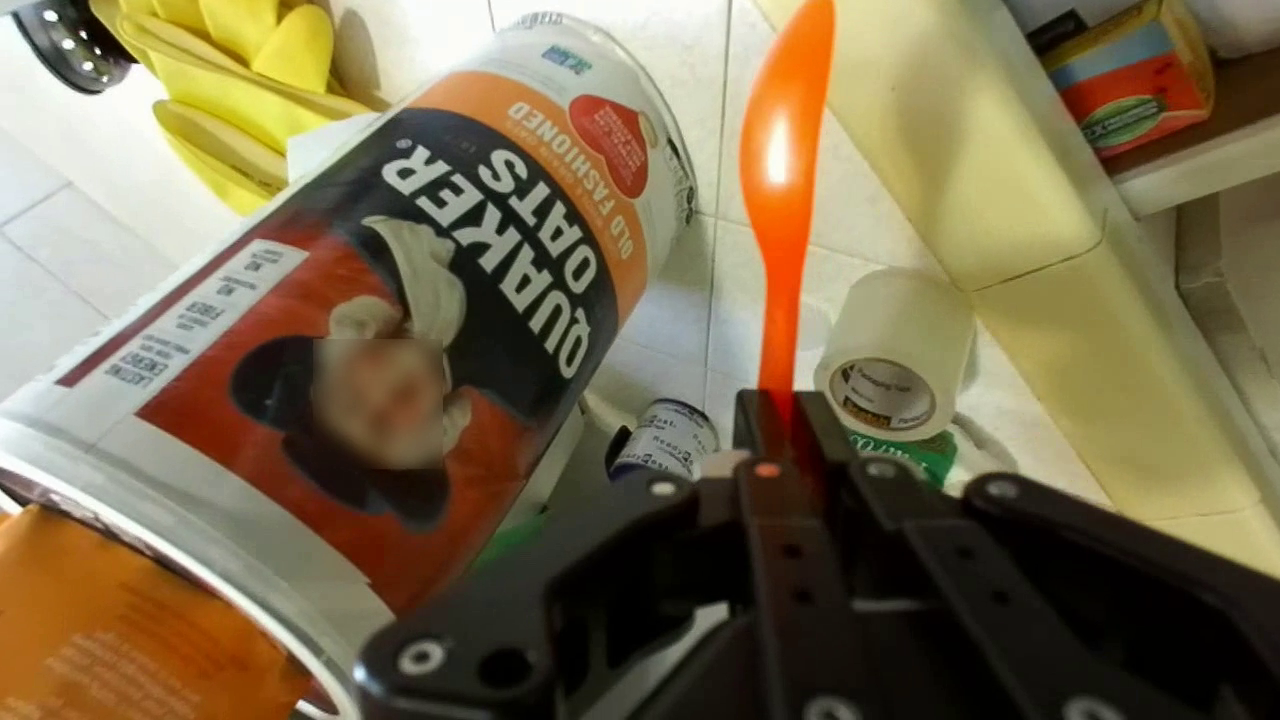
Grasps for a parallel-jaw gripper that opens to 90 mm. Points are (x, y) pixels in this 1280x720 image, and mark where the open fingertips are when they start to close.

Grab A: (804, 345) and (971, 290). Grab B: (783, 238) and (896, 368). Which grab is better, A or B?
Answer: A

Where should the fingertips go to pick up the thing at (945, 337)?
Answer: [[807, 320], [990, 376]]

